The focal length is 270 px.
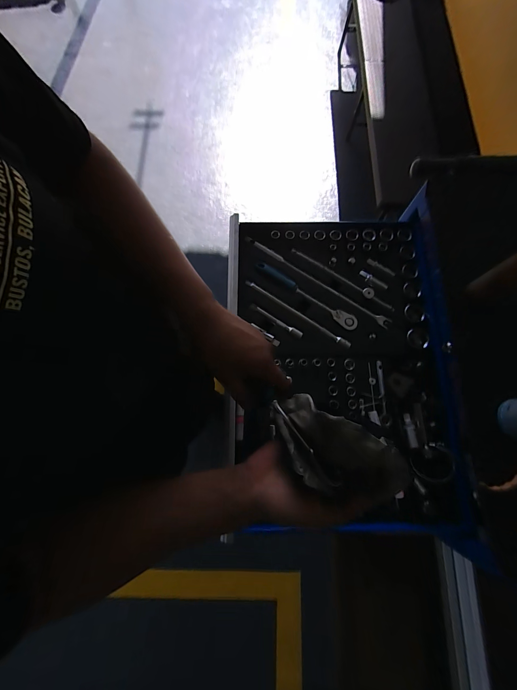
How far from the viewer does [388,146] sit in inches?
57.21

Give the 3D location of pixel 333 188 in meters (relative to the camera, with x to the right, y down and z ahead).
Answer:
(0.448, -0.927, 1.604)

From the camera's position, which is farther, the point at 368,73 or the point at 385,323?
the point at 368,73

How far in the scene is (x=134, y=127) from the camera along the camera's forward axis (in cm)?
173.4

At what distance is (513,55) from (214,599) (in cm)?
226.1

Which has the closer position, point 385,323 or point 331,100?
point 385,323

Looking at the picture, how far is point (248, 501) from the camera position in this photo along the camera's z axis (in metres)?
0.28

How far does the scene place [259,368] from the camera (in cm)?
31.5

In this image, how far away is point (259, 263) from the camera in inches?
22.14

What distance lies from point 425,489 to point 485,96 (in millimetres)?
1457

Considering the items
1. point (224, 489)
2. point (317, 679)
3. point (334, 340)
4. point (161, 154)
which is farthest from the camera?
point (161, 154)

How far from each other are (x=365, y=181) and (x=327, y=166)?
25.5cm

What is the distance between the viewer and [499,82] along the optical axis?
0.97 metres

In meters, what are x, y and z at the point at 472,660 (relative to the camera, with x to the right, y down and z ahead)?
(0.862, 1.271, 1.086)

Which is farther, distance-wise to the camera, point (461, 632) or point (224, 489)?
point (461, 632)

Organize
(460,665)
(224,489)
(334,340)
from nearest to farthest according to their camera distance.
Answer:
(224,489) < (334,340) < (460,665)

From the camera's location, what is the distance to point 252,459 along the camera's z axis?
310 mm

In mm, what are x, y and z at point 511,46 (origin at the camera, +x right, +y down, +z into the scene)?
(844, -995, 901)

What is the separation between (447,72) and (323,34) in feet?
4.09

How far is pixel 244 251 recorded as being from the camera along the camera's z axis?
1.938 ft

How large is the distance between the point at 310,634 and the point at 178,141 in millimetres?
2805

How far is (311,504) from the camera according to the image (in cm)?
26.9

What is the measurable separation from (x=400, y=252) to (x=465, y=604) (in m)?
1.60
